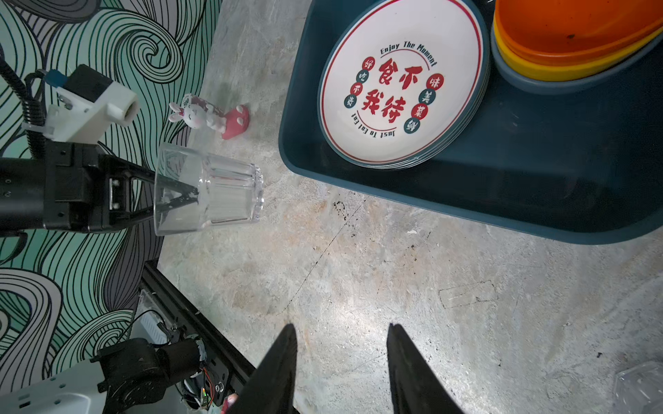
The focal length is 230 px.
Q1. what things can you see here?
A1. a dark blue tray, a stack of plates, colourful bowls, a clear cup, a small pink and white figurine, robot arm parts and gripper fingers, all around a grey table.

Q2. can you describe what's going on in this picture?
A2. a robot arm on the left is holding a clear cup sideways over a worn grey tabletop, with a small pink and white figurine nearby. a dark blue tray at the top holds a stack of white plates with red chinese writing and some colourful bowls. two dark gripper fingers poke in from the bottom edge, and there's a swirly green, grey and white pattern along the left side.

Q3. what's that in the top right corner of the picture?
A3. it's a stack of bowls, with an orange one on top of a yellow one.

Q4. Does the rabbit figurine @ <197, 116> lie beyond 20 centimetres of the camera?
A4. yep

